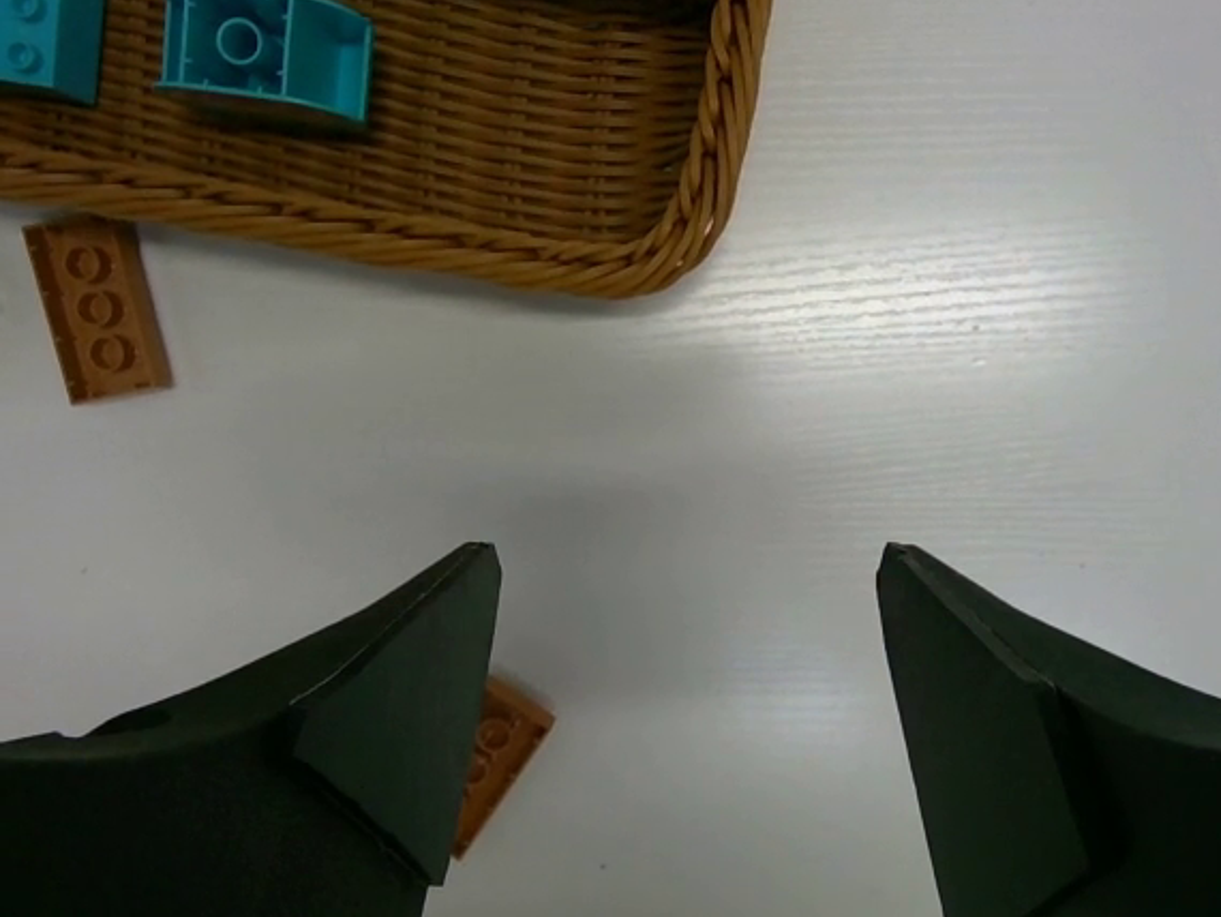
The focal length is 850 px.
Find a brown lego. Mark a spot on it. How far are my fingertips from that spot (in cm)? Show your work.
Where the fingertips would meet: pixel (685, 561), depth ≈ 14.9 cm
Brown lego: pixel (88, 262), depth ≈ 29.5 cm
Forward = object depth - fingertip depth = 29.5 - 14.9 = 14.6 cm
Right of the fingertips ≈ -21.4 cm
Down from the fingertips ≈ -8.4 cm
Distance = √(forward² + right² + down²) = √(14.6² + (-21.4)² + (-8.4)²) = 27.2 cm
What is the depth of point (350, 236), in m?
0.240
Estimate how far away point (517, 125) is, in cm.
29.1
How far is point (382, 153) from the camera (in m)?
0.292
